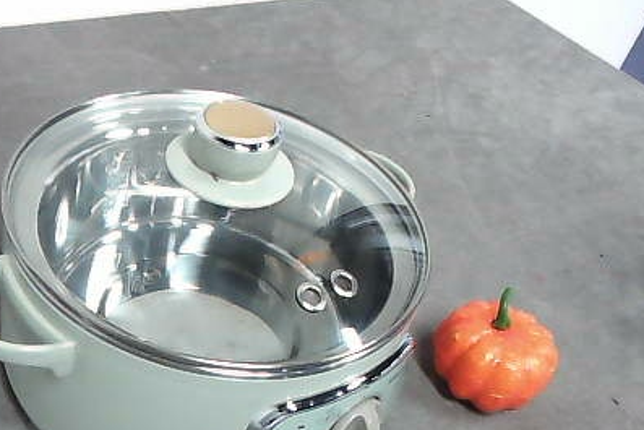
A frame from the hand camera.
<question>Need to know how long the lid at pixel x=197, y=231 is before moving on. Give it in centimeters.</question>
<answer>23.5</answer>
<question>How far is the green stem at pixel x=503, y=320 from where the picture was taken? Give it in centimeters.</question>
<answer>50.8</answer>
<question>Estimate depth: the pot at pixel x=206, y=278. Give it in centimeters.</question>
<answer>52.9</answer>
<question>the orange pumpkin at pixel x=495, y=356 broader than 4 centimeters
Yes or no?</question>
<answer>yes</answer>
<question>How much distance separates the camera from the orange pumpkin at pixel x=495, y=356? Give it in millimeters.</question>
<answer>496</answer>
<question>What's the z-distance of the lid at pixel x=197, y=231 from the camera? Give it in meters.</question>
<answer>0.499</answer>
